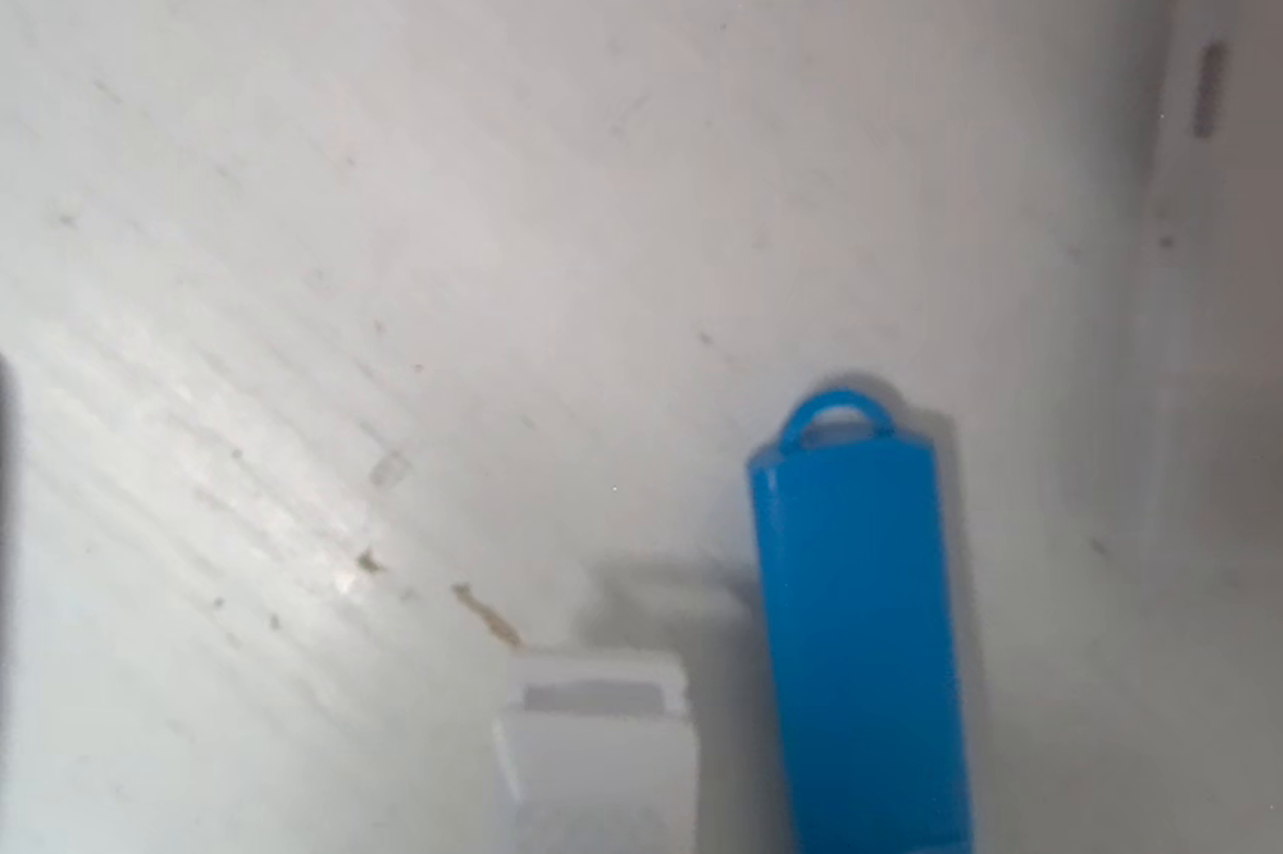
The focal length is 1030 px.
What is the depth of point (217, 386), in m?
0.100
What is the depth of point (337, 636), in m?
0.103
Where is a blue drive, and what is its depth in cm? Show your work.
Location: (845, 487)
Endpoints: (777, 699), (959, 679)
Span in pixels = √((959 − 777)² + (699 − 679)²) = 183 px
True span ≈ 1.7 cm
Depth = focal length × true span / span in pixels = 1030 × 1.7 / 183 = 9.6 cm
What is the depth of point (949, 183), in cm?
9.5
